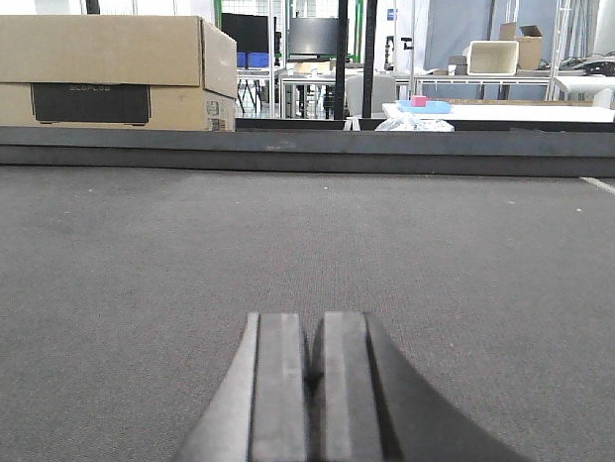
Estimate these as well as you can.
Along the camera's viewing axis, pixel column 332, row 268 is 55 centimetres out.
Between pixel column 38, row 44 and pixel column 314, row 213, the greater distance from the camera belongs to pixel column 38, row 44.
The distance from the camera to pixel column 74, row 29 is 93 centimetres.
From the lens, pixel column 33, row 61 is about 95 centimetres away.
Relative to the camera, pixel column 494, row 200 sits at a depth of 78 centimetres.
